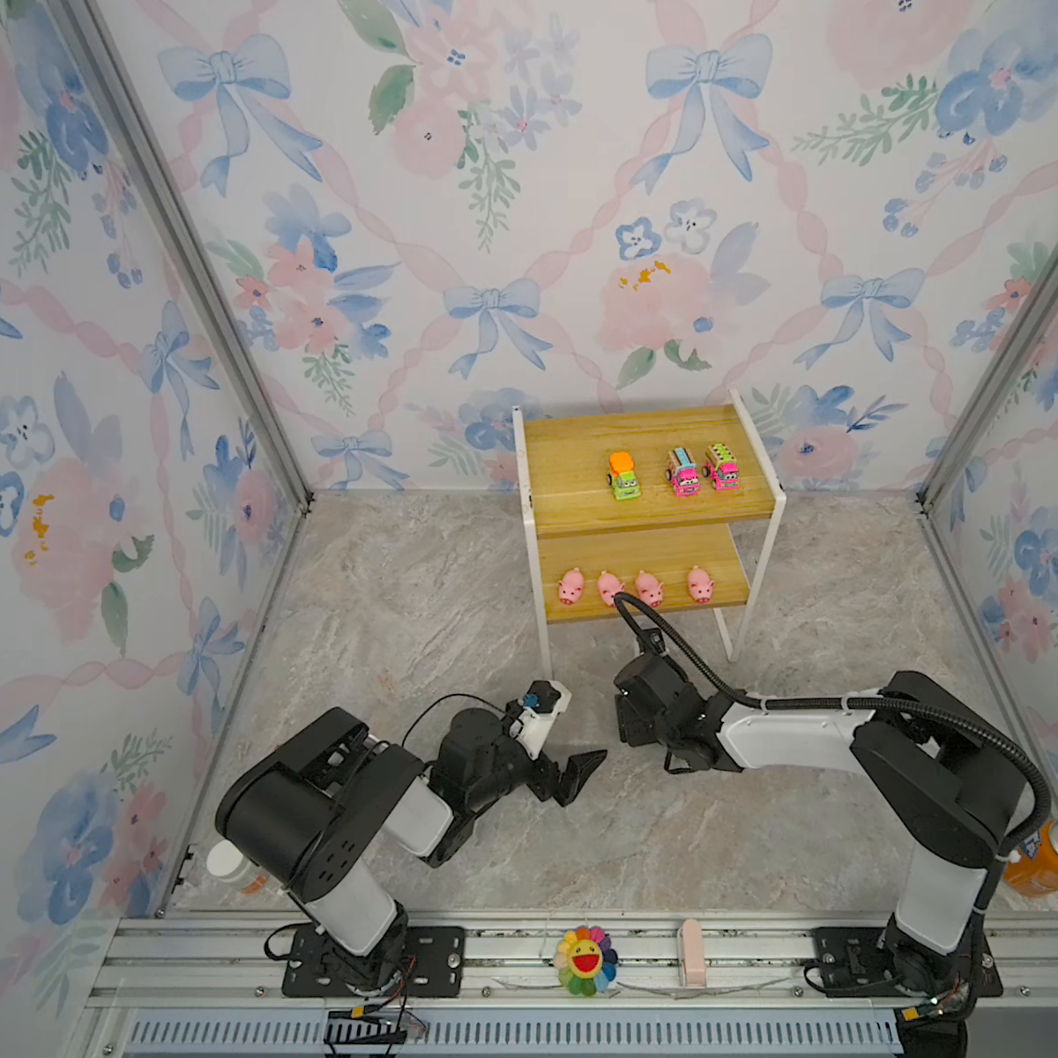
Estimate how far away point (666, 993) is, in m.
0.74
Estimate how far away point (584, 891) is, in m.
0.81
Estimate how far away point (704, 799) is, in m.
0.88
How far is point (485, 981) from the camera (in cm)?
74.9
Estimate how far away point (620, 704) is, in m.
0.88
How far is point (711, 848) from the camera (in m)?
0.84
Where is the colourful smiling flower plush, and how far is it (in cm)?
(586, 957), 75.6 cm
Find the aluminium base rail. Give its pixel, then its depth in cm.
(757, 1001), 73.7 cm
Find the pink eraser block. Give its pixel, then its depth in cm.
(695, 967), 72.7 cm
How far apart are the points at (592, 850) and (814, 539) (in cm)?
65.5
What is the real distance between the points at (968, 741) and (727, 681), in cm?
48.7
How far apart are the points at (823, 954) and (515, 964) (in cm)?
35.7
